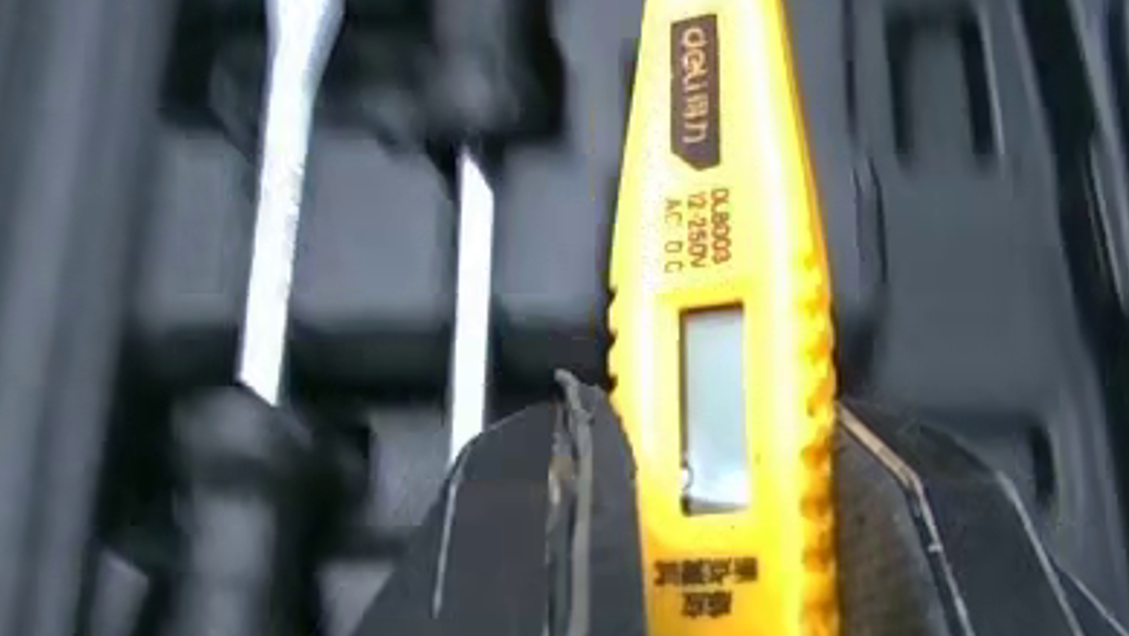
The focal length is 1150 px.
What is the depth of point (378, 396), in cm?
13.7
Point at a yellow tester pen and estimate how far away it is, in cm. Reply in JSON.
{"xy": [721, 367], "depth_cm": 9.2}
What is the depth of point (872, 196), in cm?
15.2
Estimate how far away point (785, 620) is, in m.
0.084
